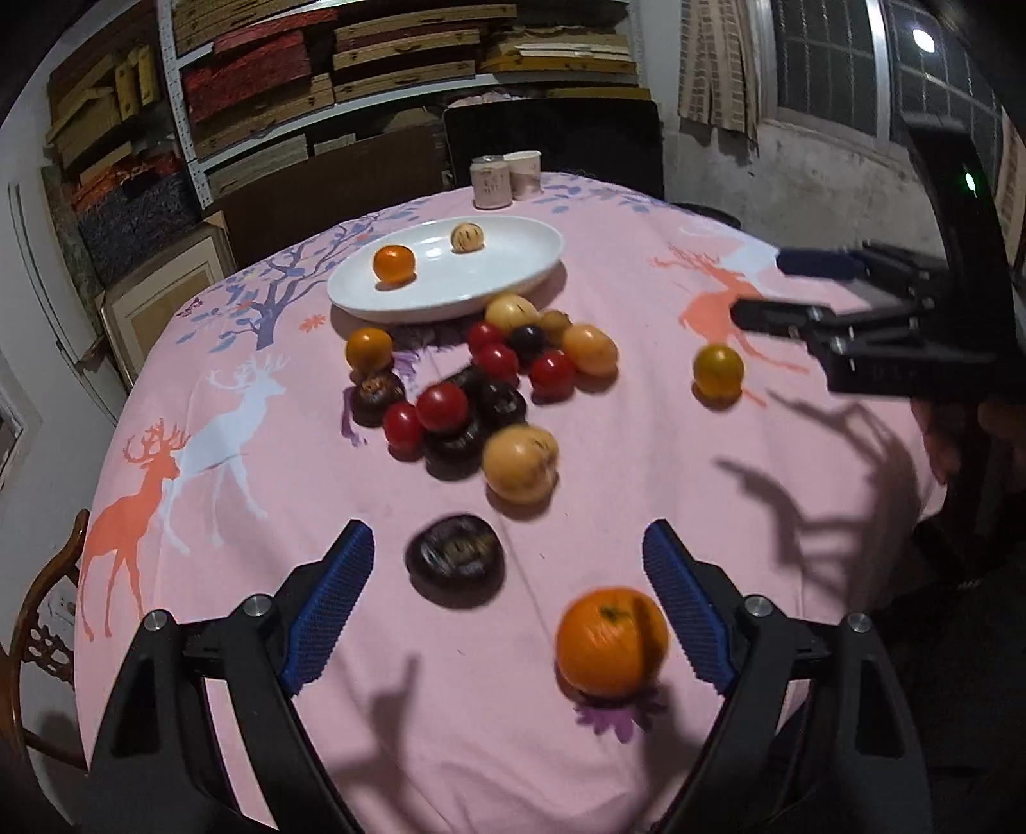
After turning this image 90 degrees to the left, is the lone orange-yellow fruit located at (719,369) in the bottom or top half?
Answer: top
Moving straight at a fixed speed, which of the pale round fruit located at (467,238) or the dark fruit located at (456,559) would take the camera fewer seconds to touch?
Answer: the dark fruit
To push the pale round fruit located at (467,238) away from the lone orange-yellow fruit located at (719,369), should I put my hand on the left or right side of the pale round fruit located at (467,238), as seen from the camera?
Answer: right
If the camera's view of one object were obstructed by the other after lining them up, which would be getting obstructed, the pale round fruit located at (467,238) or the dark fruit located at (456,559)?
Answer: the pale round fruit
